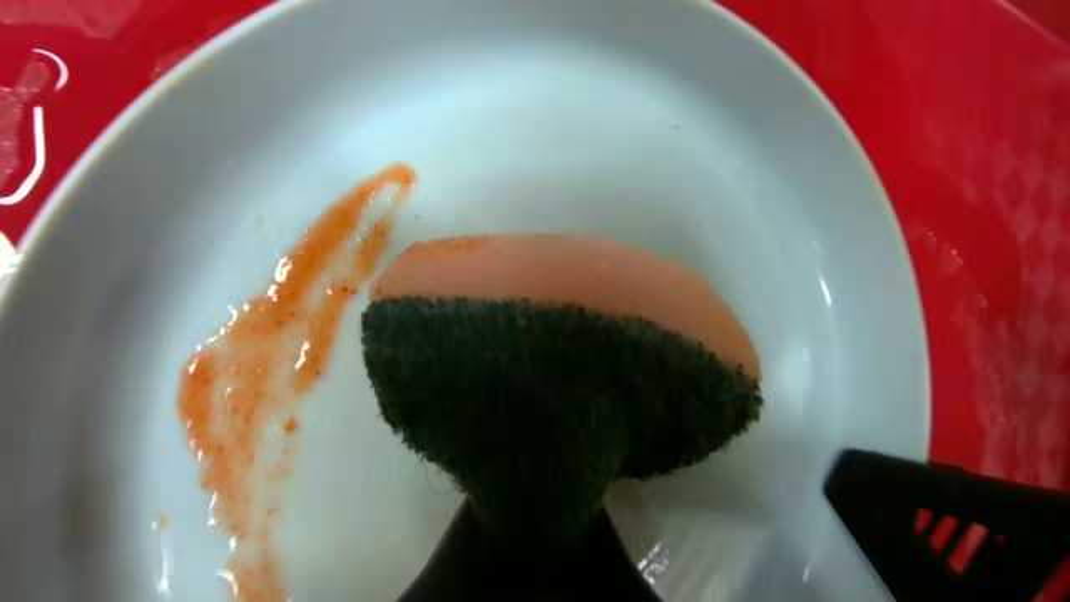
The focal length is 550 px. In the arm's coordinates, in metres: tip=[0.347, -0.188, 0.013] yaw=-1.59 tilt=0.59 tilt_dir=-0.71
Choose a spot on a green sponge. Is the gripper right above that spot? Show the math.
Green sponge: at (525, 418)
Spot straight below the gripper: (494, 463)
Gap right in the picture ~ -0.011 m, after correcting for the viewing angle (in raw pixels, the point is right of the landing spot)
Gap up in the picture ~ 0.020 m
Picture right, in the arm's axes = (cos(yaw), sin(yaw)) = (cos(-1.59), sin(-1.59)) = (-0.019, -1.000)
Picture up, in the arm's axes = (-sin(yaw), cos(yaw)) = (1.000, -0.019)
Move = gap right * picture right + gap up * picture up = -0.011 * (-0.019, -1.000) + 0.020 * (1.000, -0.019) = (0.020, 0.011) m
Target = tip + move = (0.347, -0.188) + (0.020, 0.011) = (0.367, -0.177) m
Length of the move = sqrt(0.020**2 + 0.011**2) = 0.023 m
Lined up (within 0.02 m)? 0.023 >= 0.02, so no
